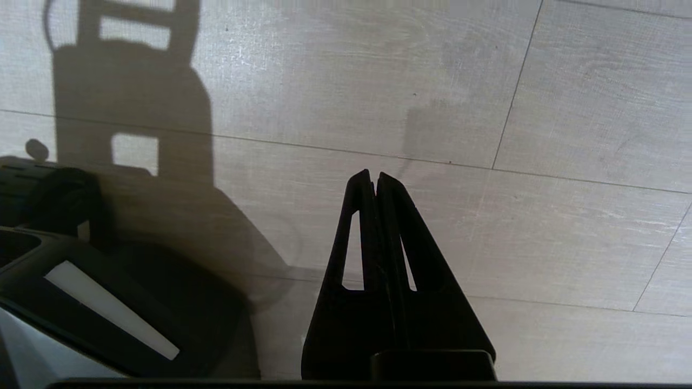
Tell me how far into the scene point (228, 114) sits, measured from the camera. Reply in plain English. About 16.6 inches from the camera.
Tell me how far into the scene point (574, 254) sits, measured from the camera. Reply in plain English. About 19.7 inches from the camera.
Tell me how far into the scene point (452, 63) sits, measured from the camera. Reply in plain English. About 15.8 inches from the camera.
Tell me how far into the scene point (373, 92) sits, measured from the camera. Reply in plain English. About 16.3 inches from the camera.
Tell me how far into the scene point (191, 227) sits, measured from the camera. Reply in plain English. About 18.8 inches from the camera.
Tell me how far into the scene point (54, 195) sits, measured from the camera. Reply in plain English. About 14.8 inches from the camera.
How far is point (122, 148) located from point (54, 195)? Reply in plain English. 3.6 inches
